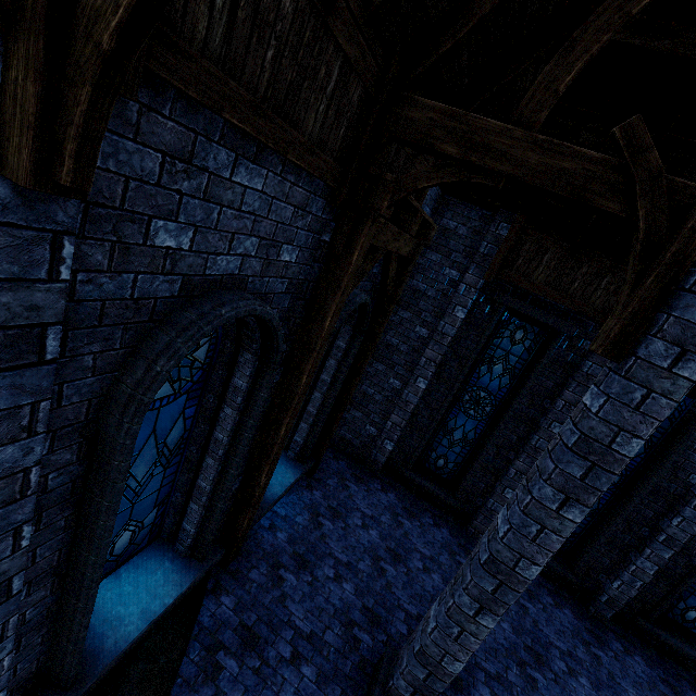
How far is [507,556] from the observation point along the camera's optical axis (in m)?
3.64

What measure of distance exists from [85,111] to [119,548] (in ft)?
15.7

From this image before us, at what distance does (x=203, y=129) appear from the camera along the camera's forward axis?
2098 millimetres

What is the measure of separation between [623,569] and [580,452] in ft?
23.1

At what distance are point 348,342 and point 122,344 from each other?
186 inches

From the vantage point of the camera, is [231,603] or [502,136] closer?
[502,136]

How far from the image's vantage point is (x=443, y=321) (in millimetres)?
8156

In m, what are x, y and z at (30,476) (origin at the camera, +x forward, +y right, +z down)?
(2.14, -1.95, 0.79)

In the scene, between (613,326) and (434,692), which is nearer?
(613,326)

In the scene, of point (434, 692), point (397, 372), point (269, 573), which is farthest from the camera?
point (397, 372)

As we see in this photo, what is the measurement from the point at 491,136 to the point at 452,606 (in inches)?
197

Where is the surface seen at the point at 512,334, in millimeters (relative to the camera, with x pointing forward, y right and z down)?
(8109, 3839, -317)

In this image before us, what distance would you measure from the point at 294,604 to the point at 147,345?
5.23m

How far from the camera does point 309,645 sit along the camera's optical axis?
5.16m

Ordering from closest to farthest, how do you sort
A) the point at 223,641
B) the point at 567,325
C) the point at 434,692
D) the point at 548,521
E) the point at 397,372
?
the point at 548,521 < the point at 434,692 < the point at 223,641 < the point at 567,325 < the point at 397,372

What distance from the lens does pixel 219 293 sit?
2846 mm

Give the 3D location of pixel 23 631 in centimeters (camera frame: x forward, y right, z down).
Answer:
(285, -266, 232)

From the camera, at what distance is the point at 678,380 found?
2889 millimetres

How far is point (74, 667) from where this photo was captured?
129 inches

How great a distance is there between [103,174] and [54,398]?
1344mm

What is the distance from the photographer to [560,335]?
7.44m

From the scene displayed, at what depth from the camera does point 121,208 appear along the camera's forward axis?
1.90 meters

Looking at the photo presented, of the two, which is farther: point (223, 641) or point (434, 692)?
point (223, 641)
